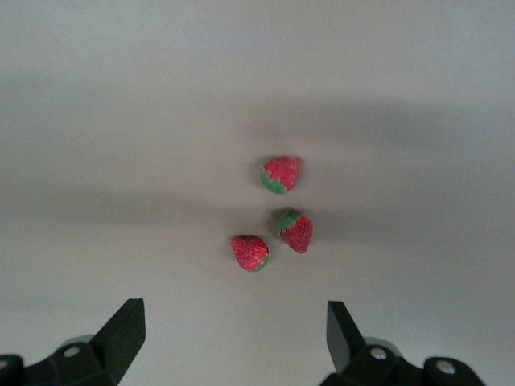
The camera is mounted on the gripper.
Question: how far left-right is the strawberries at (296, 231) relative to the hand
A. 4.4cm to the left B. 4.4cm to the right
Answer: B

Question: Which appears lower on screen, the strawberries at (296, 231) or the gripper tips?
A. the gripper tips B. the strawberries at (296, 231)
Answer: A

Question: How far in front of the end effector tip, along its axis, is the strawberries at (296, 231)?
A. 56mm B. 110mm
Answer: B

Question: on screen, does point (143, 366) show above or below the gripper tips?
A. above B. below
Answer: B

